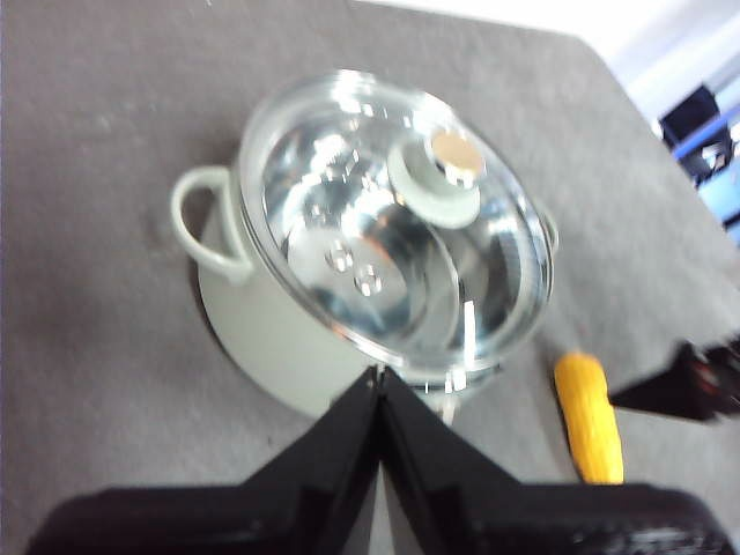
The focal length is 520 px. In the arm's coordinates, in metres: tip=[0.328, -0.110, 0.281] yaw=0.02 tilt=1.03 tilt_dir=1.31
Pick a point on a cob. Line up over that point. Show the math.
Cob: pixel (587, 414)
Spot straight below the gripper: (208, 543)
Error right in the image ≈ 0.316 m
Error up in the image ≈ 0.120 m
Image right, in the arm's axes = (cos(yaw), sin(yaw)) = (cos(0.02), sin(0.02)) = (1.000, 0.020)
Image up, in the arm's axes = (-sin(yaw), cos(yaw)) = (-0.020, 1.000)
Move = error right × image right + error up × image up = 0.316 × (1.000, 0.020) + 0.120 × (-0.020, 1.000) = (0.314, 0.126) m
Target = tip + move = (0.328, -0.110) + (0.314, 0.126) = (0.642, 0.016) m
Distance to move = √(0.314² + 0.126²) = 0.338 m
Already lined up (within 0.02 m)? 0.338 ≥ 0.02, so no
